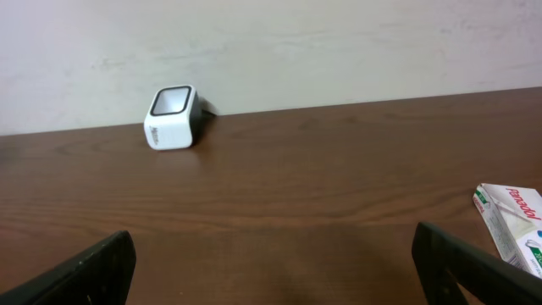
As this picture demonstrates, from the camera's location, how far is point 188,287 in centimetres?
26.7

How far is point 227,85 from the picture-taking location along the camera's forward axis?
57.5 centimetres

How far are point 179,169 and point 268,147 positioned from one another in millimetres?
150

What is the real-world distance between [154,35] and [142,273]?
1.462 feet

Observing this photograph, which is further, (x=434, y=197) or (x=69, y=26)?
(x=69, y=26)

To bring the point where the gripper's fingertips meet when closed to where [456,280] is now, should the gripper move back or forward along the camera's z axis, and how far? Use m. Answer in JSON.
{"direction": "back", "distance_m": 0.020}

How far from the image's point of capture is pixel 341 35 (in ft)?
1.651

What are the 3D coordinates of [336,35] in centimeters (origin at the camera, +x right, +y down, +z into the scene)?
(12.5, -21.4, 50.4)

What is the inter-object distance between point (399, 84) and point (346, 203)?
32.9cm

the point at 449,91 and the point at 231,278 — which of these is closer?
the point at 231,278

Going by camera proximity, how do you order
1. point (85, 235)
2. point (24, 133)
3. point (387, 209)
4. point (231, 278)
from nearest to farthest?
point (231, 278) → point (387, 209) → point (85, 235) → point (24, 133)

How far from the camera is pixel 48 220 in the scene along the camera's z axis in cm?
38.0

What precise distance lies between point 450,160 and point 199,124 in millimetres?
429

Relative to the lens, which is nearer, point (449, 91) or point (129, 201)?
point (129, 201)

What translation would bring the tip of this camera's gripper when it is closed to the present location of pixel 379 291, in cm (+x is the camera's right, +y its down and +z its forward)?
(9.8, 8.8, 14.5)

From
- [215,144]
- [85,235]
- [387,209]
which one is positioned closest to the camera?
[387,209]

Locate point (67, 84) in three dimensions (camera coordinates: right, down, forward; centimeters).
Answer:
(-45.3, -15.1, 61.3)

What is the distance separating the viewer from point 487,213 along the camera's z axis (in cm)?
28.2

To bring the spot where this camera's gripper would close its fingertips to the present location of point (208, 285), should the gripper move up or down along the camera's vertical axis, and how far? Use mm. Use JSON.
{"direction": "down", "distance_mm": 96}

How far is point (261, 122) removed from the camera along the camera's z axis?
0.556 meters

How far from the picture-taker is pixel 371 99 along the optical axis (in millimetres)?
561

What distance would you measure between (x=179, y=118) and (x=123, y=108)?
0.243m

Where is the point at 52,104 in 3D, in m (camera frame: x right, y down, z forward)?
(-0.513, -0.111, 0.645)

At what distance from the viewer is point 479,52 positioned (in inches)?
19.60

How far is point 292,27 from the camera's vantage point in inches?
19.86

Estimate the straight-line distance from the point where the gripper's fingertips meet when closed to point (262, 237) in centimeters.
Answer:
22.2

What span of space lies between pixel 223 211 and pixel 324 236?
13.1 cm
